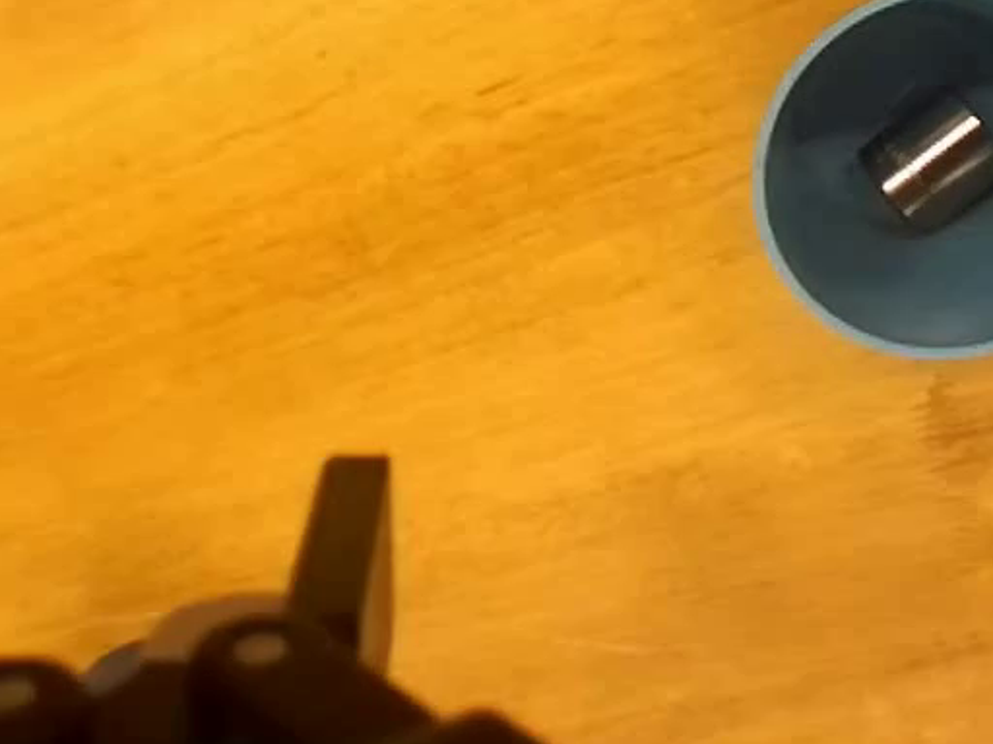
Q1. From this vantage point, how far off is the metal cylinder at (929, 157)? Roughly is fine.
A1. about 0.35 m

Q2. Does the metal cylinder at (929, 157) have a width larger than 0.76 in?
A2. yes

